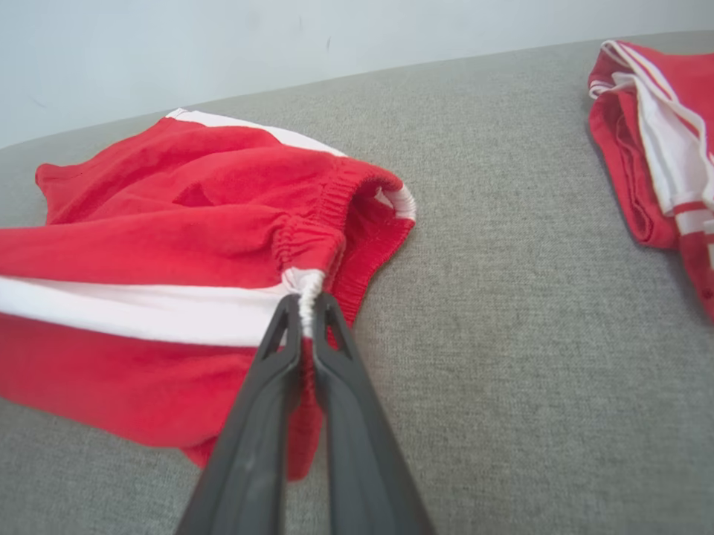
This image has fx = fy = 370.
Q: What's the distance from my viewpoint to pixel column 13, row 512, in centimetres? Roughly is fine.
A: 13 cm
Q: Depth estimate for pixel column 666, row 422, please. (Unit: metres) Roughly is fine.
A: 0.12 m
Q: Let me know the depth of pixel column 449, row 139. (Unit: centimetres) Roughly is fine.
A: 22 cm
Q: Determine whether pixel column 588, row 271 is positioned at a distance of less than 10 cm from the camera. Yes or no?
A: No
